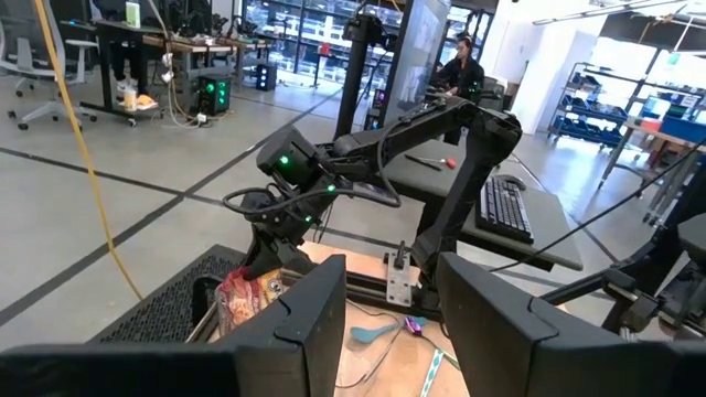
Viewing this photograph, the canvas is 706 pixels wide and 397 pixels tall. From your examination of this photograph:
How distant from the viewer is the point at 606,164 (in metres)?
5.03

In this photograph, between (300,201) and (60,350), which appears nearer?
(60,350)

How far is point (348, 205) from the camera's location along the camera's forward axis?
10.139ft

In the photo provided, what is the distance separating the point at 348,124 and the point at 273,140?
2.020 ft

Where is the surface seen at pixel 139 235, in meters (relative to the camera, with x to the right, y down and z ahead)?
(-1.341, 0.204, 2.199)

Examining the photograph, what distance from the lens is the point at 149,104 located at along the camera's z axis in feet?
13.27

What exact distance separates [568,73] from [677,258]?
527.4 centimetres

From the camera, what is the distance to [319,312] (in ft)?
0.23

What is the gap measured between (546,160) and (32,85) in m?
6.33

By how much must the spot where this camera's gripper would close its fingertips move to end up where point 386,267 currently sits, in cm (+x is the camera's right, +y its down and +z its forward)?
(6.2, 13.4, 73.5)

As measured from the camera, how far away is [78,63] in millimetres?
3384

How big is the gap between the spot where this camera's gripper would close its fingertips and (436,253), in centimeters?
58.8

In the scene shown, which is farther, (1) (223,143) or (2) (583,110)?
(2) (583,110)

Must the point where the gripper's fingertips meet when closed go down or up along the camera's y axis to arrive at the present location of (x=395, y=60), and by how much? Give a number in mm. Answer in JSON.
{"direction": "up", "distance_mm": 384}

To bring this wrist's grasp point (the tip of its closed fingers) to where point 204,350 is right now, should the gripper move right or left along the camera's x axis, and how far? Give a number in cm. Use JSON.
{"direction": "left", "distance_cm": 2.5}

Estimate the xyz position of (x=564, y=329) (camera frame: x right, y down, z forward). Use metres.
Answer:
(0.036, 0.022, 0.061)

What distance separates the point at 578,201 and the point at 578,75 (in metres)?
2.14

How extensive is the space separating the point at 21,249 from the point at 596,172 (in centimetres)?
589.5

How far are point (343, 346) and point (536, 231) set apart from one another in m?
0.70

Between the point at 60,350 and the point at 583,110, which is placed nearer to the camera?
the point at 60,350

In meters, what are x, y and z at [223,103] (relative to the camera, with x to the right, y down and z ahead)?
(-1.773, -1.331, 4.764)

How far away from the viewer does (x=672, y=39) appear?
4365mm

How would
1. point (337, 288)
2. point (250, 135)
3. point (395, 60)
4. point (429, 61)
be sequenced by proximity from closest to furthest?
point (337, 288) → point (395, 60) → point (429, 61) → point (250, 135)

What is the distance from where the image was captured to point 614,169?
4.93m

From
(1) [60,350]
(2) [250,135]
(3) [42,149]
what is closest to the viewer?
(1) [60,350]

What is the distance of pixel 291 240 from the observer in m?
0.54

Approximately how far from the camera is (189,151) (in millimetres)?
3541
